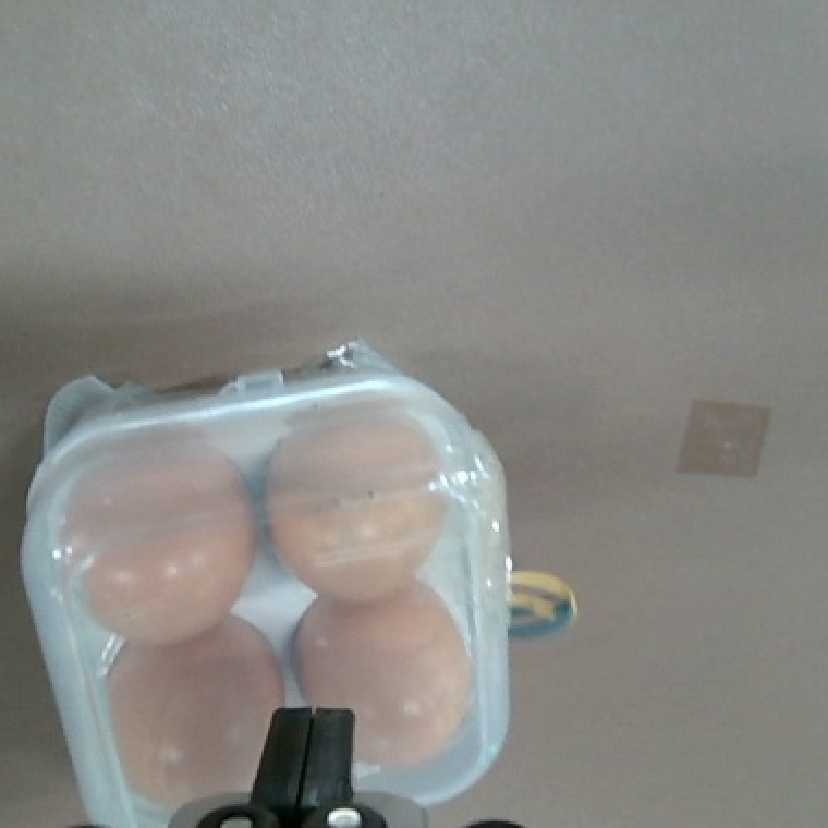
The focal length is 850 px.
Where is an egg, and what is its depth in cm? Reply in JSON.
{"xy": [386, 659], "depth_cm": 19.3}
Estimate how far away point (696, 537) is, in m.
0.271
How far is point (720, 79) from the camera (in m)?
0.234
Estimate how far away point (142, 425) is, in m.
0.186
